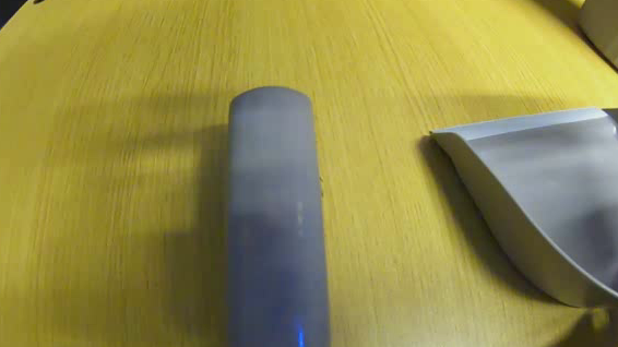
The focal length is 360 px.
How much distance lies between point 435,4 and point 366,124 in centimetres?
17.8

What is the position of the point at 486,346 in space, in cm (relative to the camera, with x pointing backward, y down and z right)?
(-13.0, 8.8, 8.7)

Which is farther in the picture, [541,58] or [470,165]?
[541,58]

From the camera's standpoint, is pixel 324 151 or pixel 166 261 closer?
pixel 166 261

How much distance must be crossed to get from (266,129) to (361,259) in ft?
0.252

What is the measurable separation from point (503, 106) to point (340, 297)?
17.3cm

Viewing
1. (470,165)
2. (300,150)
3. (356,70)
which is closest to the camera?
(300,150)

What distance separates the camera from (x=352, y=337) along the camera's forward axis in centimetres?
13.3

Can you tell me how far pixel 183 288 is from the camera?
13.8cm

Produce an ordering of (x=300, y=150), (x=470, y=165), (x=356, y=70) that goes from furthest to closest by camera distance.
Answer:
(x=356, y=70), (x=470, y=165), (x=300, y=150)

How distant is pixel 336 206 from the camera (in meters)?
0.163

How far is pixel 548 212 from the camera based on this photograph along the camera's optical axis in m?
0.165

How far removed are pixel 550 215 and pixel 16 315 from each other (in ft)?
0.990

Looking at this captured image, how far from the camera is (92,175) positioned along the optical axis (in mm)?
163

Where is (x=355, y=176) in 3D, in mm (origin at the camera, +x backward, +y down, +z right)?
(-171, 1, 23)

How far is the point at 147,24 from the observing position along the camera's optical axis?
0.233m

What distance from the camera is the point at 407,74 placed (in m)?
0.209

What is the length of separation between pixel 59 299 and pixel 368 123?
19.3 centimetres

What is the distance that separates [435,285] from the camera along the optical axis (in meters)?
0.146

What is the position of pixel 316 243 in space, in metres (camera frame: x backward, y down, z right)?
(-0.111, 0.026, 0.002)

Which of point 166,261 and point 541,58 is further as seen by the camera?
point 541,58

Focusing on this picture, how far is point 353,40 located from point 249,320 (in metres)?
0.205

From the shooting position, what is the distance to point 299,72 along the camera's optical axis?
20.3 centimetres
